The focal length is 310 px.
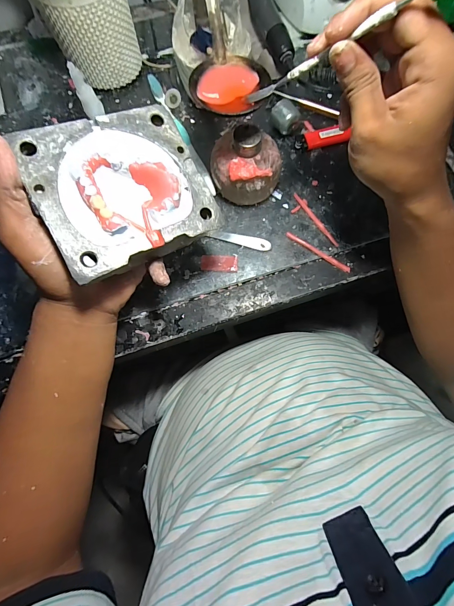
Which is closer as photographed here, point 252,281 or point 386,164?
point 386,164

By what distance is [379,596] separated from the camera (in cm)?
15.7

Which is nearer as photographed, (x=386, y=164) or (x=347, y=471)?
(x=386, y=164)

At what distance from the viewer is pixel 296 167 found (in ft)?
1.201

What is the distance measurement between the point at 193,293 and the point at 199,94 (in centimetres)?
18.5

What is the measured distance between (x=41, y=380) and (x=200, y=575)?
7.11 inches

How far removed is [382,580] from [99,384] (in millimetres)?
245

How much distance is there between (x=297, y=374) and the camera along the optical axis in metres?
0.319

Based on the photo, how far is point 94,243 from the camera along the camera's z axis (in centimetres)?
23.2

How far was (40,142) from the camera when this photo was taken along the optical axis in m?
0.228

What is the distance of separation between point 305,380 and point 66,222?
9.96 inches

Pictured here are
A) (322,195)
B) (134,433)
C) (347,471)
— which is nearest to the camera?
(347,471)

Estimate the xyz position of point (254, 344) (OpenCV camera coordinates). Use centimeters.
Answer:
(3.5, 5.2, 38.2)

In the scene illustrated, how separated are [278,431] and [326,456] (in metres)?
0.047

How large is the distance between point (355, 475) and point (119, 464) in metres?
0.379

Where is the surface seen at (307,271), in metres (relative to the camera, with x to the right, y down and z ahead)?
(0.091, -0.035, 0.334)

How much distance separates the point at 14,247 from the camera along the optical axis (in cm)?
22.2

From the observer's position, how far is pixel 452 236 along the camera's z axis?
0.781 feet

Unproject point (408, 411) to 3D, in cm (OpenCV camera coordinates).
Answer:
(18.0, 10.7, 29.5)

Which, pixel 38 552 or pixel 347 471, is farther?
pixel 38 552

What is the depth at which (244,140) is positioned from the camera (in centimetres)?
29.6

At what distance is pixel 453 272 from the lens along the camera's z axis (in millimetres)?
260

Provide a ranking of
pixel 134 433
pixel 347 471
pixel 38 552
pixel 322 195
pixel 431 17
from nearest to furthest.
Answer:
pixel 431 17 < pixel 347 471 < pixel 38 552 < pixel 322 195 < pixel 134 433
